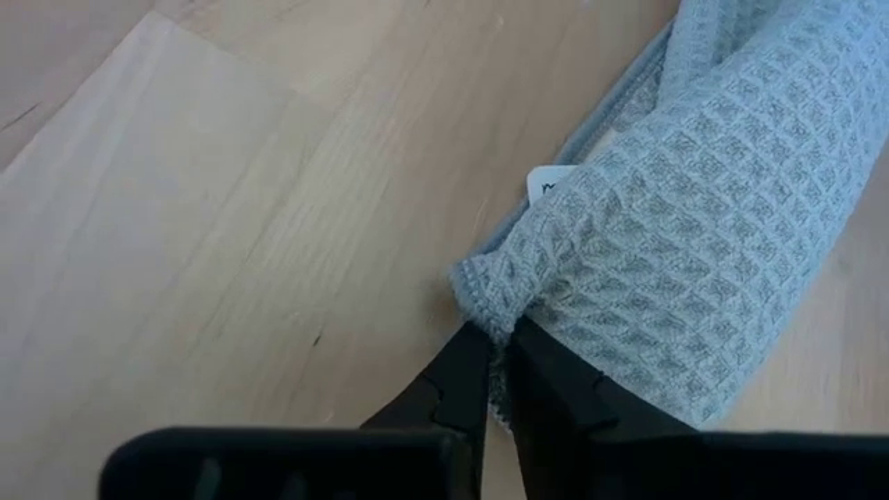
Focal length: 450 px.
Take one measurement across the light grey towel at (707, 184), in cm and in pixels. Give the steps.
Real size ≈ 7.2 cm
Edges: (607, 98), (813, 276)
Size in the image = √((813 - 607)² + (276 - 98)²) = 272 px
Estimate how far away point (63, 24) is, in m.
0.09
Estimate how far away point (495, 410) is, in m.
0.10
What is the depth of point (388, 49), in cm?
11.2
